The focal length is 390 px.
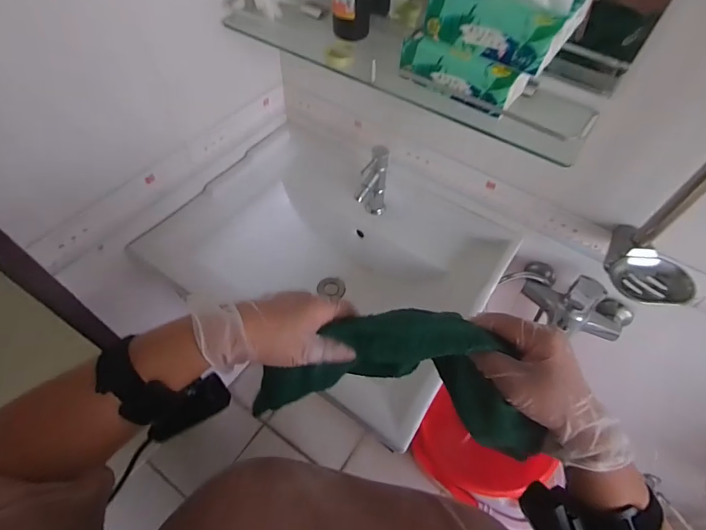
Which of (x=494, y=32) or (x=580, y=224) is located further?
(x=580, y=224)

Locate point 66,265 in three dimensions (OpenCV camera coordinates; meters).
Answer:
(-0.460, 0.000, 0.634)

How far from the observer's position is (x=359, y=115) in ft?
2.660

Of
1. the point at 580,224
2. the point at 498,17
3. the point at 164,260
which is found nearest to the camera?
the point at 498,17

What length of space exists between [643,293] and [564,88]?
12.19 inches

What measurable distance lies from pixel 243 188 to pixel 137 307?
1.040ft

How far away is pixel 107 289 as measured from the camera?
706mm

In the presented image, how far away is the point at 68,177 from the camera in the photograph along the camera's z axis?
585 mm

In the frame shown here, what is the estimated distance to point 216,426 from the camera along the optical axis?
129.0 centimetres

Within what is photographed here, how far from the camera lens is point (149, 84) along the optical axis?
0.644m

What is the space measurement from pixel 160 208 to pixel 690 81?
821 millimetres

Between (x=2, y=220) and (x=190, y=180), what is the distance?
30.7 centimetres

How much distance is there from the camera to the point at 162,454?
1.217 meters

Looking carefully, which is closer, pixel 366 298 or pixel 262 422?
pixel 366 298

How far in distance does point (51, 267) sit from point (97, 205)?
0.385 ft

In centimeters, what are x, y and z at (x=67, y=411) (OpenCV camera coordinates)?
(-21.3, 10.9, 29.5)

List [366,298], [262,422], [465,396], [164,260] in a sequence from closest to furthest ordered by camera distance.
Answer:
[465,396] → [164,260] → [366,298] → [262,422]

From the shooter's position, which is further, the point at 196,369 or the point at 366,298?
the point at 366,298

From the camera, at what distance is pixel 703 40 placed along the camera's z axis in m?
0.414

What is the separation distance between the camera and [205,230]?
2.684ft

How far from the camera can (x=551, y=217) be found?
690mm

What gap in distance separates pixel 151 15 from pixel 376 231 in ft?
1.770

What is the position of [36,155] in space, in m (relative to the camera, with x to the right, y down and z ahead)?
(-0.432, -0.150, 0.539)
